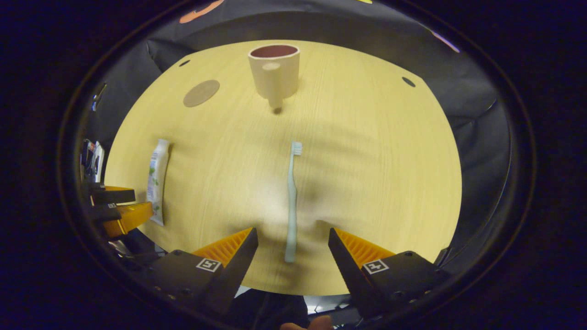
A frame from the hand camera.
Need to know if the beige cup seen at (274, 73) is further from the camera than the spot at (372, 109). No.
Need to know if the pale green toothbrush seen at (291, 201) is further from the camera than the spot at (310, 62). No.
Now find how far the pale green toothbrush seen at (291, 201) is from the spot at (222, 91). About 28.2 cm.
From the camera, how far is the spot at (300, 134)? About 22.1 cm.
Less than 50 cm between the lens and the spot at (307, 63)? Yes.
